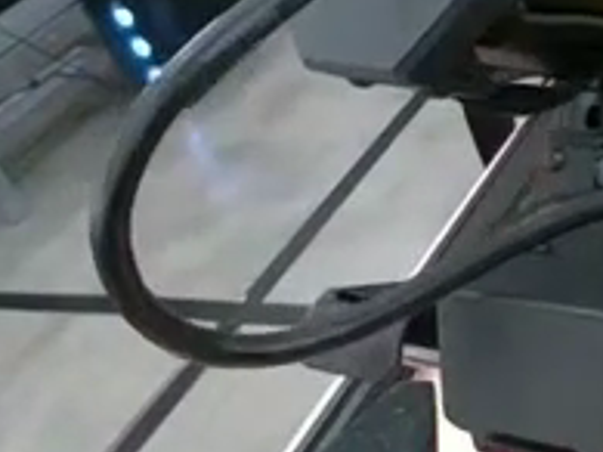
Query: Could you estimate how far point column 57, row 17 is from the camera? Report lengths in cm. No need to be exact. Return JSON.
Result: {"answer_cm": 370}
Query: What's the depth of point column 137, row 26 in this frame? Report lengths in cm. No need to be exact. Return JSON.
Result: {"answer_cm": 375}
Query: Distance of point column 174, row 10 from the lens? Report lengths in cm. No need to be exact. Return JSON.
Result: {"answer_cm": 379}
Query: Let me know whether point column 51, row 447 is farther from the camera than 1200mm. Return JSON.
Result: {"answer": true}
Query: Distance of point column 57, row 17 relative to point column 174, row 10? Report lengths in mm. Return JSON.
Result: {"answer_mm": 408}
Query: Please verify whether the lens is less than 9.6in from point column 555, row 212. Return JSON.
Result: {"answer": true}
